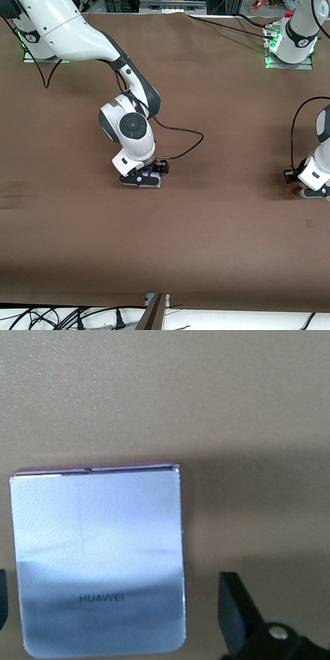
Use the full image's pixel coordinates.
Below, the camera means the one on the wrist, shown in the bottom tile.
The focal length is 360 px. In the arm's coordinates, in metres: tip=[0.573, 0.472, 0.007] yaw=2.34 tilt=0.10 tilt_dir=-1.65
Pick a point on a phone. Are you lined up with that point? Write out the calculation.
Phone: at (98, 560)
Going straight down, the gripper lands at: (116, 581)
Gap right in the picture: about -0.007 m
Gap up in the picture: about 0.011 m
Picture right, in the arm's axes = (cos(yaw), sin(yaw)) = (cos(2.34), sin(2.34)) = (-0.696, 0.718)
Picture up, in the arm's axes = (-sin(yaw), cos(yaw)) = (-0.718, -0.696)
Move = gap right * picture right + gap up * picture up = -0.007 * (-0.696, 0.718) + 0.011 * (-0.718, -0.696) = (-0.003, -0.013) m
New position = tip + move = (0.573, 0.472) + (-0.003, -0.013) = (0.570, 0.459) m
Distance to move = sqrt((-0.003)^2 + (-0.013)^2) = 0.013 m
Lined up (within 0.02 m)? 0.013 < 0.02, so yes
